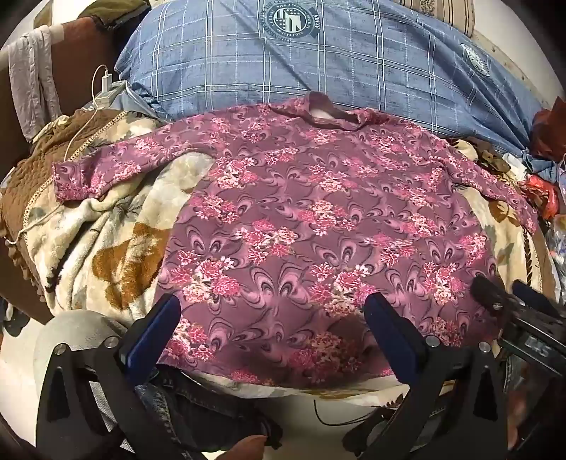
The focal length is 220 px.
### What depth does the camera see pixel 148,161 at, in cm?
29.7 centimetres

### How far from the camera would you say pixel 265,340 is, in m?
0.191 metres

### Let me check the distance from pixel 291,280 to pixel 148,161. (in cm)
28.4 centimetres

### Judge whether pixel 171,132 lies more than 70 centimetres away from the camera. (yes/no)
No

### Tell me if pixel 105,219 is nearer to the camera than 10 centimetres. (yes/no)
No

